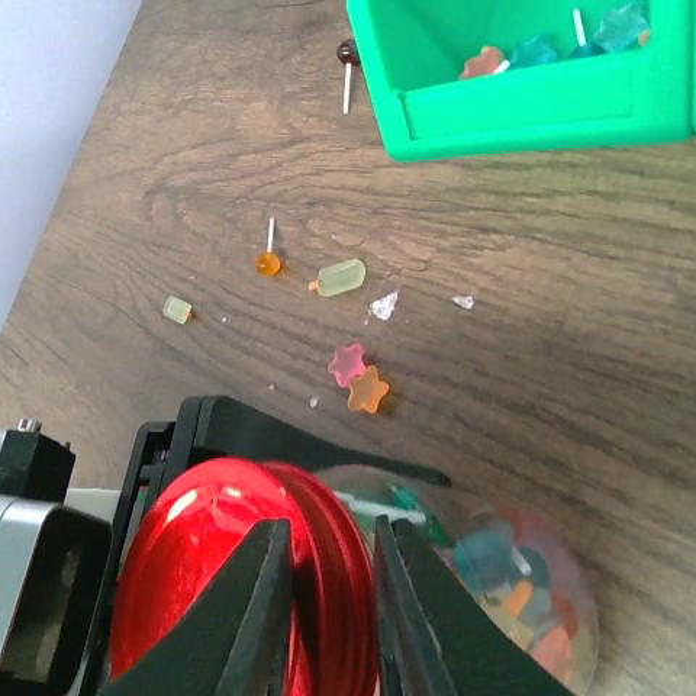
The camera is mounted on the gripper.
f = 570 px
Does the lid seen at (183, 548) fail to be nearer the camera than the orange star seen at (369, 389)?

no

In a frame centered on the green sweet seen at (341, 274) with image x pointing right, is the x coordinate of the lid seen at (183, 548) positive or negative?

negative

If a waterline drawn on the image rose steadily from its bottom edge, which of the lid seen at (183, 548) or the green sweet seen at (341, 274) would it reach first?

the lid

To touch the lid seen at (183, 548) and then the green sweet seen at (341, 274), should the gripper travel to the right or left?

right

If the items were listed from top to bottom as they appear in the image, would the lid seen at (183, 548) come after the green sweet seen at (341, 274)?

yes

